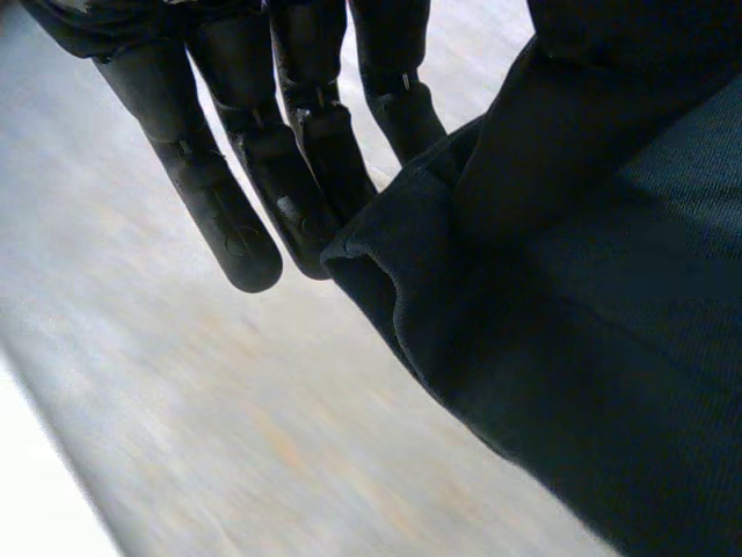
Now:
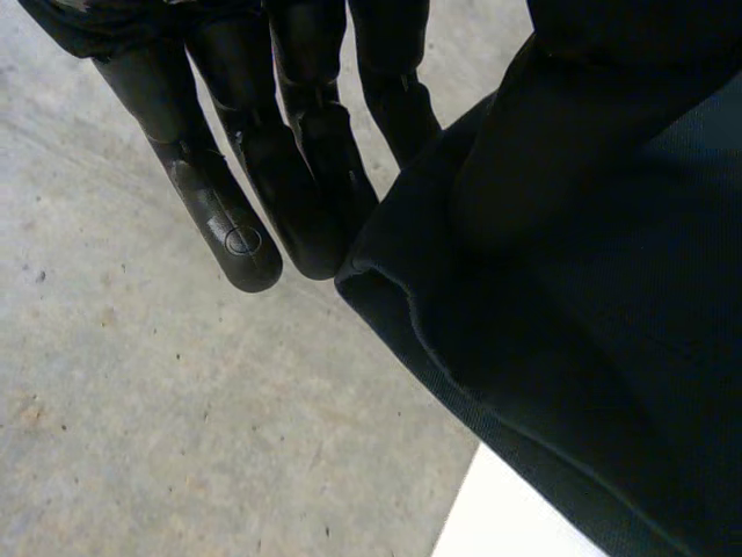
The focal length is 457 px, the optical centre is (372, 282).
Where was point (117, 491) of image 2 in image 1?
out of view
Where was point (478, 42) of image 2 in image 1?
out of view
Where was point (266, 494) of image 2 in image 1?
out of view
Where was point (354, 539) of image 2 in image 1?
out of view
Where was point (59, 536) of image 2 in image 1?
out of view
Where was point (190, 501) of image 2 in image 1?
out of view
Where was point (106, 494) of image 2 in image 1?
out of view
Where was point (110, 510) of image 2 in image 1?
out of view
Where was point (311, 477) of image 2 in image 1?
out of view
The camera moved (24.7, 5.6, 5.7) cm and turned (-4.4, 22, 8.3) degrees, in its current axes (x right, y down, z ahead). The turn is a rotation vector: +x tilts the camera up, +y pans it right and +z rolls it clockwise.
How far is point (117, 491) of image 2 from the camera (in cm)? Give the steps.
Match in image 1: out of view, so can't triangulate
Estimated depth: about 42.5 cm
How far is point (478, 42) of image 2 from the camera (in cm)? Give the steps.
Match in image 1: out of view, so can't triangulate
Estimated depth: about 60.8 cm
